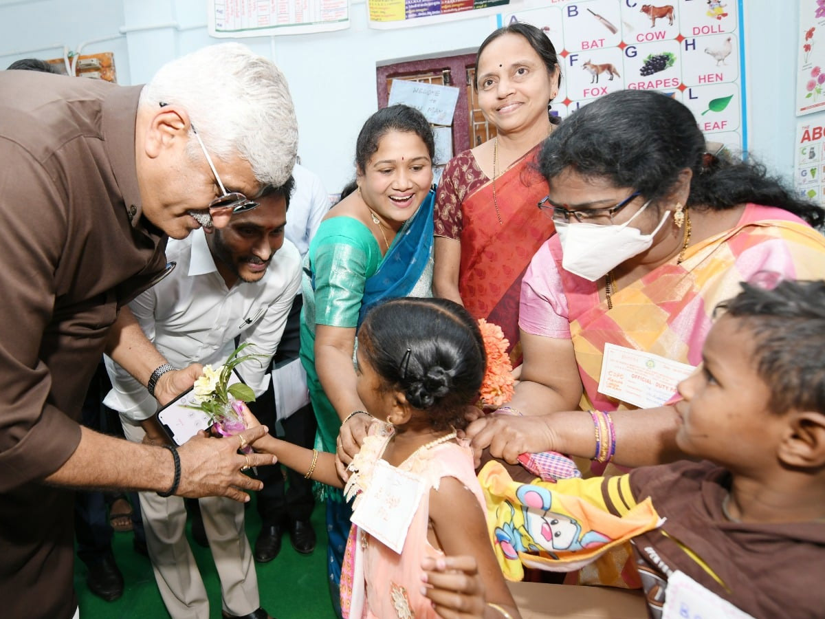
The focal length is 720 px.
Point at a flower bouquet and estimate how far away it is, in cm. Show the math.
Pixel: (224, 393)
Opposite edges: (217, 434), (238, 346)
Span in the image = √((238 - 217)² + (434 - 346)²) = 90 px
Real span ≈ 14.0 cm
Distance = focal length · real span / span in the image = 720 · 14.0 / 90 = 112.0 cm
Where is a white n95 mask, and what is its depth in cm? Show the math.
Pixel: (601, 245)
Opposite edges: (562, 255), (663, 224)
Span in the image = √((663 - 562)² + (255 - 224)²) = 106 px
Real span ≈ 15.2 cm
Distance = focal length · real span / span in the image = 720 · 15.2 / 106 = 103.2 cm
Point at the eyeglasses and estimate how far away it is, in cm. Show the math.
Pixel: (581, 214)
Opposite edges: (542, 212), (640, 194)
Span in the image = √((640 - 542)² + (212 - 194)²) = 100 px
Real span ≈ 14.6 cm
Distance = focal length · real span / span in the image = 720 · 14.6 / 100 = 105.1 cm
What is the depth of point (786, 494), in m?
0.737
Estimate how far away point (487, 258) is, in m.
1.448
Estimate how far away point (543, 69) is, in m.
1.403
